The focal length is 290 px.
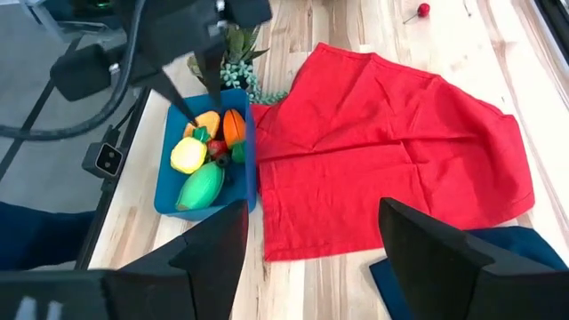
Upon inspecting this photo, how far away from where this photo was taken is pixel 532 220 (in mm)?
358

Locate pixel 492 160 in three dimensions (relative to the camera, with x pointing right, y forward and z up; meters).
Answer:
(0.272, 0.386, 0.000)

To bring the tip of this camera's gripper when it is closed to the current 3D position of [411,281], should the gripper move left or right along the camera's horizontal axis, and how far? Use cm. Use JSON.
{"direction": "right", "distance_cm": 2.4}

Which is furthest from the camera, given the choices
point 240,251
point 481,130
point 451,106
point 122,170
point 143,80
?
point 122,170

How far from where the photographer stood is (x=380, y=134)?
16.78 inches

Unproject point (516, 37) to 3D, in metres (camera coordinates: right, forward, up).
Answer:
(0.390, 0.495, 0.212)

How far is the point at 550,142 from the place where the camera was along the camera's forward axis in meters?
0.400

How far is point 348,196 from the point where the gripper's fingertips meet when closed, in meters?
0.305

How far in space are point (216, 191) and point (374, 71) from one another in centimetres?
33.3

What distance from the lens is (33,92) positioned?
1897 millimetres

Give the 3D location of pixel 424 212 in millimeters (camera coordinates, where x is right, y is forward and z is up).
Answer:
(176, 378, -68)

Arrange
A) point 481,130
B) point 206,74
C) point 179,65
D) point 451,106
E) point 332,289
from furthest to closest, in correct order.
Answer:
point 179,65 → point 451,106 → point 481,130 → point 332,289 → point 206,74

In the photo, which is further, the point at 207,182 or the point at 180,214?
the point at 207,182

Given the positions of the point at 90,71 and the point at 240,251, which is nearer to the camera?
the point at 240,251

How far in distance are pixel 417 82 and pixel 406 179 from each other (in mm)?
182

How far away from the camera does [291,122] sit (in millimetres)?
472

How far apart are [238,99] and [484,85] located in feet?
1.291

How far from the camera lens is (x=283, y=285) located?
14.39 inches

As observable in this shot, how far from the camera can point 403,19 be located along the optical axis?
55.6 centimetres

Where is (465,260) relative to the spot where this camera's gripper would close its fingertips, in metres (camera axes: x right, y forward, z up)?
(0.027, -0.047, -0.003)

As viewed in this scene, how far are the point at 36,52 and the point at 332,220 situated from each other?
8.847ft

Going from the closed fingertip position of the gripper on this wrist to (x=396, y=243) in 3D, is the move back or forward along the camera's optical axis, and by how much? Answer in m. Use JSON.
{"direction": "back", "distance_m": 0.019}

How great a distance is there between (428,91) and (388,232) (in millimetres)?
432

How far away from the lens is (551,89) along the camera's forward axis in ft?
1.438

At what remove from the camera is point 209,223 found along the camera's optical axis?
3.23 inches

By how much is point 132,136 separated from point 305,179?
12.89 inches

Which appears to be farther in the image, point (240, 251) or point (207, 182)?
point (207, 182)
